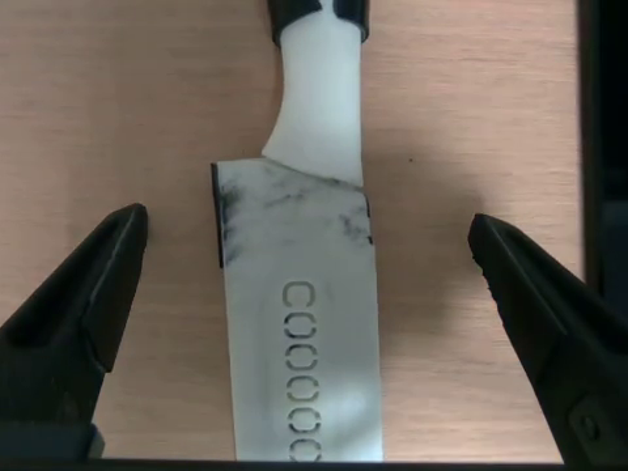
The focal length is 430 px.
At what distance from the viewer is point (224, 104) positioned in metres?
0.14

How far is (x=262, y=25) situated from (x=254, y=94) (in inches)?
0.94

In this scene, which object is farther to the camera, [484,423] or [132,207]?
[484,423]

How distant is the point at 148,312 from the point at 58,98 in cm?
7.6

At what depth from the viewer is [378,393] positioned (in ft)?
0.43

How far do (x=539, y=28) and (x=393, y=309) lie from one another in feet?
0.36

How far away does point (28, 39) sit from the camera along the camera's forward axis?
0.435ft

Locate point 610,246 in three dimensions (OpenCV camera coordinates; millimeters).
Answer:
(97, 4, 148)

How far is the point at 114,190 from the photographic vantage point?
0.444ft

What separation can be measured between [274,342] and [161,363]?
0.134ft

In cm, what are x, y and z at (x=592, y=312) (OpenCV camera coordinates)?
(5.5, 1.5, 8.8)

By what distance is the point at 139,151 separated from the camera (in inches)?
5.38

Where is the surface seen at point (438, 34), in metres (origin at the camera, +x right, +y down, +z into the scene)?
(0.043, -0.069, 0.149)

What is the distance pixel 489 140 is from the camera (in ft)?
0.49

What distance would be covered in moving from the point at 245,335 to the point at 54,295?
57mm

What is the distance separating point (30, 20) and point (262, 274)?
11.4 centimetres

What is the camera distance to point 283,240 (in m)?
0.12

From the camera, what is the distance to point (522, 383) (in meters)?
0.15

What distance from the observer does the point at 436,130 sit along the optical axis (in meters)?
0.15

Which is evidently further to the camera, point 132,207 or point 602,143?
point 602,143
